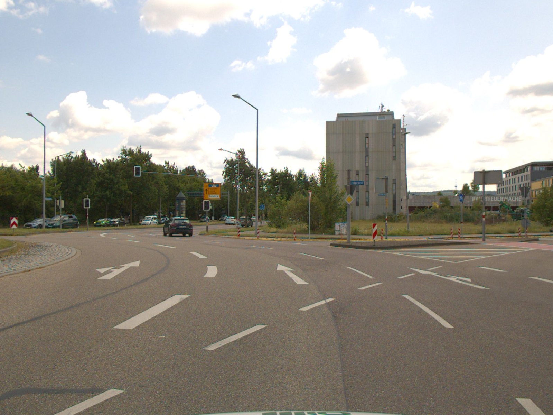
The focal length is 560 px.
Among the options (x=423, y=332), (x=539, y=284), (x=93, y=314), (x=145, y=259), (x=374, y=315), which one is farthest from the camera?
(x=145, y=259)

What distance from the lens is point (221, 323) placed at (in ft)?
23.7

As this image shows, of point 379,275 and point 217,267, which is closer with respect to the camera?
point 379,275

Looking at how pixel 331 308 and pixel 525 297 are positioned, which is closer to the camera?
pixel 331 308

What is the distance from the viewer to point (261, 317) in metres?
7.67

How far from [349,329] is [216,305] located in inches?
90.8

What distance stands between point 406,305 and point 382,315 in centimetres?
105

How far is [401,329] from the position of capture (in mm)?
7210

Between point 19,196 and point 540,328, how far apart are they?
74610 mm

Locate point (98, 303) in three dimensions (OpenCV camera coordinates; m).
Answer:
(-2.75, 1.41, 8.64)

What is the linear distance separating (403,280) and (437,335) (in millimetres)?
5856

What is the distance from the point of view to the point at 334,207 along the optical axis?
49338mm

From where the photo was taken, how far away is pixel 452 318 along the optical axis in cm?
795

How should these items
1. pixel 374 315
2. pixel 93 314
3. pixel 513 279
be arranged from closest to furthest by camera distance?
pixel 93 314 < pixel 374 315 < pixel 513 279

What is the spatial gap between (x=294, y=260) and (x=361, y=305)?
28.3ft

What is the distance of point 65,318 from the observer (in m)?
7.35

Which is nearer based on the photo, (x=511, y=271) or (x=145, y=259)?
(x=511, y=271)

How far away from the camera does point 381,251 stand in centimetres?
2311

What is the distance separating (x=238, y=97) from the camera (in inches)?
1672

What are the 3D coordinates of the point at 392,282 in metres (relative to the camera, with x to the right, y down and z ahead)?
(2.52, 1.56, 12.12)

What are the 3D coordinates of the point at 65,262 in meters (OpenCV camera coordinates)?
(-5.65, 1.40, 14.92)

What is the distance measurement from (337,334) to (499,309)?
3.56 m

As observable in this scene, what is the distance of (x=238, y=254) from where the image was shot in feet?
65.6
